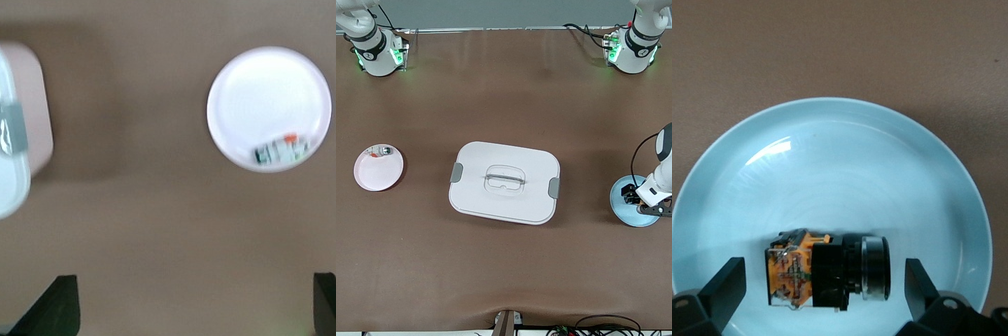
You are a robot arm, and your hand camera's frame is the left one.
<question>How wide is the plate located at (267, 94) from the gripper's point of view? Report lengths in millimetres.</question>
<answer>~187 millimetres</answer>
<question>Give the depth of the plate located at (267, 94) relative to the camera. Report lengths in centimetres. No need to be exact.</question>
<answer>~59 centimetres</answer>
